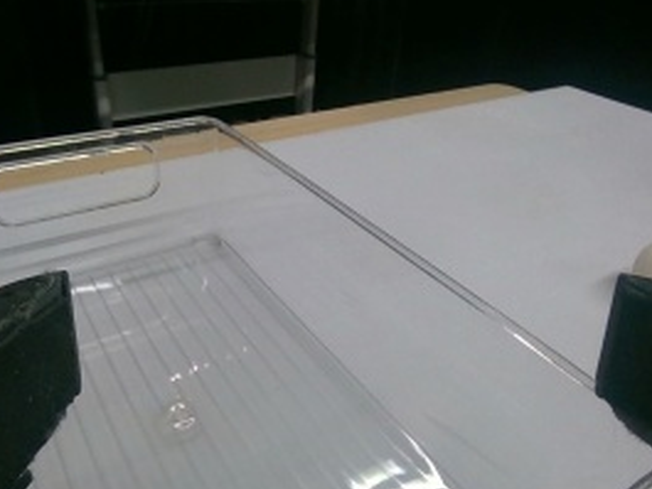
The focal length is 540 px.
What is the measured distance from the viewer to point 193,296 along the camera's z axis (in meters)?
0.29

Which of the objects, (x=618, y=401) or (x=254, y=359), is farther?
(x=254, y=359)

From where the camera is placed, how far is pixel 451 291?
0.603 feet

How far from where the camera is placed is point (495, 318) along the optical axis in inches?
6.75

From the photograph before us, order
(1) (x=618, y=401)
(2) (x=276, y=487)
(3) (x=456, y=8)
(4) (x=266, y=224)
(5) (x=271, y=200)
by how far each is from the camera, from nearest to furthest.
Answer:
1. (1) (x=618, y=401)
2. (2) (x=276, y=487)
3. (5) (x=271, y=200)
4. (4) (x=266, y=224)
5. (3) (x=456, y=8)

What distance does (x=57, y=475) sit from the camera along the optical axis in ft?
0.63

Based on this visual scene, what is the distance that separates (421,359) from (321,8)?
2068mm

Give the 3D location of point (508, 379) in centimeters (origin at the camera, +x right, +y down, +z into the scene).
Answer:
(6.0, 4.5, 18.0)

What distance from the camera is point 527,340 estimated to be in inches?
6.46

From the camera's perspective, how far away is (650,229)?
0.40m

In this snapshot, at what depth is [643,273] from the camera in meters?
0.31

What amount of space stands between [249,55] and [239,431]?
1941 mm

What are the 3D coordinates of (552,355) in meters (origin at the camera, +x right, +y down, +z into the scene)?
(0.066, 0.032, 0.159)

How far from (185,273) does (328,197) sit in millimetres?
117

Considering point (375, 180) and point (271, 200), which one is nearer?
point (271, 200)

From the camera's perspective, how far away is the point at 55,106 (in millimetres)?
1602

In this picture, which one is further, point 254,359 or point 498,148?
point 498,148

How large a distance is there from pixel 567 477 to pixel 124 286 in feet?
0.75

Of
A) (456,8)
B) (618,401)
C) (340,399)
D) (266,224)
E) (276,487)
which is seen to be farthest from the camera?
(456,8)

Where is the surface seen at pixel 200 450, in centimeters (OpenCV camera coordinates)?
(-5.0, 8.3, 20.9)

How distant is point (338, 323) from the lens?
0.865 ft

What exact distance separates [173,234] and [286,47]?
6.193 ft

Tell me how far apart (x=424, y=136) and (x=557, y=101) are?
225 millimetres
